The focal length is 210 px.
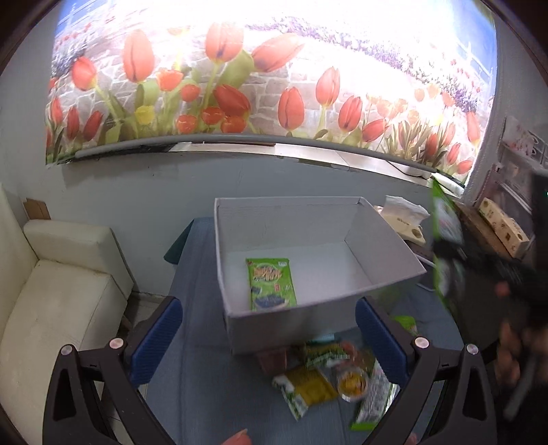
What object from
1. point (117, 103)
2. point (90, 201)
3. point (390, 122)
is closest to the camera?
point (117, 103)

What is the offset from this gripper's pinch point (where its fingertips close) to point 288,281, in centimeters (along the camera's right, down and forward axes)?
(3.1, 4.0, 21.2)

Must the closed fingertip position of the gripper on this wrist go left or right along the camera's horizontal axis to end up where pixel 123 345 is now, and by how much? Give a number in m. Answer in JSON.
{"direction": "left", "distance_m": 0.058}

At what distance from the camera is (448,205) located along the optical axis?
0.537 ft

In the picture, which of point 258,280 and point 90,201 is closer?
point 258,280

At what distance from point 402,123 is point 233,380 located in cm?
67.0

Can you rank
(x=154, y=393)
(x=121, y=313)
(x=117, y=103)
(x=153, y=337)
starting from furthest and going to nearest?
(x=121, y=313) > (x=117, y=103) > (x=154, y=393) > (x=153, y=337)

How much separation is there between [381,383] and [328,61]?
58.6 centimetres

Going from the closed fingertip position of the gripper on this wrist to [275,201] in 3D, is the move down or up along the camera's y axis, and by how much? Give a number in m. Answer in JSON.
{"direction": "up", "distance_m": 0.093}

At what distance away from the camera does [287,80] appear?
353mm

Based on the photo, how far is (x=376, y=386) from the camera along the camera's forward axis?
0.20 meters

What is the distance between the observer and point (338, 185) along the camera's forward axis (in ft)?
1.79

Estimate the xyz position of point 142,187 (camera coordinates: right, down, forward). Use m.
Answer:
(-0.370, -0.141, 0.516)

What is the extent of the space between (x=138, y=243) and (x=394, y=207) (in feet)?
2.59

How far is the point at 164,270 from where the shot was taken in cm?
74.9

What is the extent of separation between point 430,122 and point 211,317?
0.73 meters

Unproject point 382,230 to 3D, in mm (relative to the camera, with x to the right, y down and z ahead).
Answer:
(204, -11, 347)

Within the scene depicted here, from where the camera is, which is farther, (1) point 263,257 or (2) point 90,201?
(2) point 90,201

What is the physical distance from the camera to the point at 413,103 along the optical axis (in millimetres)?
381

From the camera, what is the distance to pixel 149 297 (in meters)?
0.87

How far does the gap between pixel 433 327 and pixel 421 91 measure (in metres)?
0.58

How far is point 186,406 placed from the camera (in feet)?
0.60

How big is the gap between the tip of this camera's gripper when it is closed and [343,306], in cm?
13.5

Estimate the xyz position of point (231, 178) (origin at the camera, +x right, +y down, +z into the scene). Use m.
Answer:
(-0.101, -0.149, 0.526)

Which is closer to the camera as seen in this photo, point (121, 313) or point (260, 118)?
point (260, 118)

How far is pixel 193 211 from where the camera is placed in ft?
1.90

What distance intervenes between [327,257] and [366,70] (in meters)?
0.45
